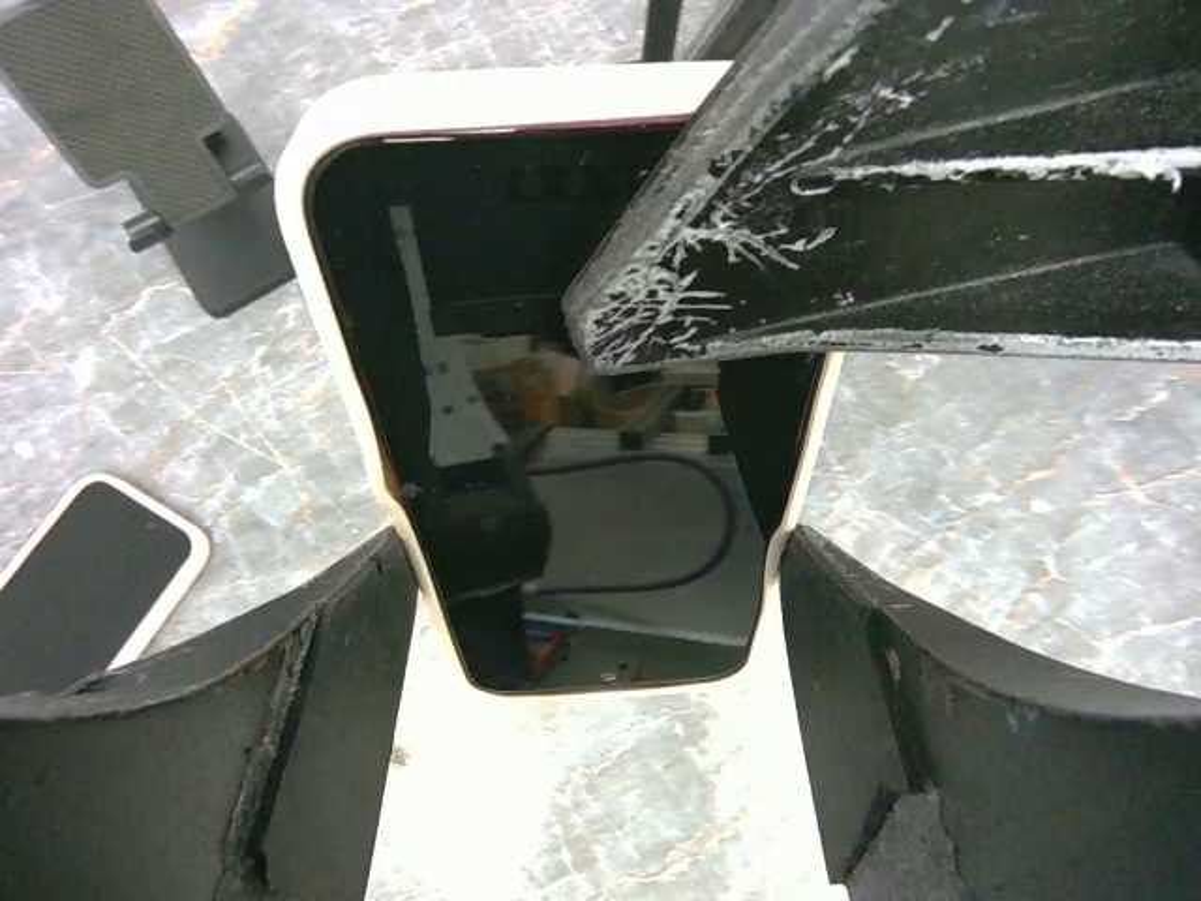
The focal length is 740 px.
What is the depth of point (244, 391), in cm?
39.1
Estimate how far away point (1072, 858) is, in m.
0.06
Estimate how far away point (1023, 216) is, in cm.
8.0
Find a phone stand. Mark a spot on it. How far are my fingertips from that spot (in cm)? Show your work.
Where the fingertips would meet: pixel (602, 545), depth ~ 14.9 cm
Phone stand: pixel (102, 74), depth ~ 30.7 cm
Forward = object depth - fingertip depth = 30.7 - 14.9 = 15.8 cm
Right of the fingertips ~ -21.3 cm
Down from the fingertips ~ -17.8 cm
Total distance = sqrt(forward**2 + right**2 + down**2) = sqrt(15.8**2 + (-21.3)**2 + (-17.8)**2) = 31.9 cm
